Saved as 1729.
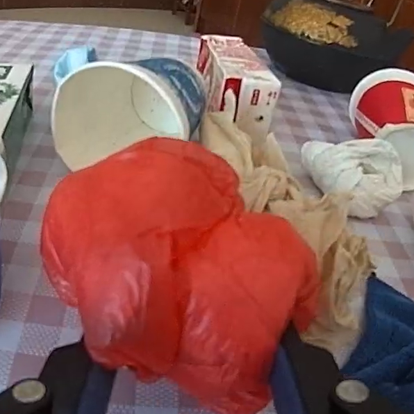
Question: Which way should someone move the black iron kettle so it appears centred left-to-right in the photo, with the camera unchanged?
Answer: left

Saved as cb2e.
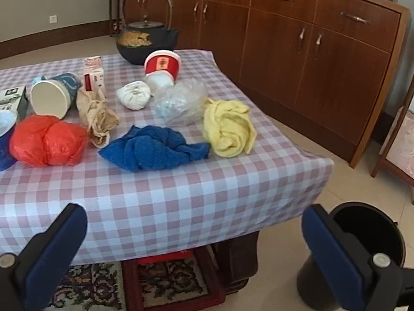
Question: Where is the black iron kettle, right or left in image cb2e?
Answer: left

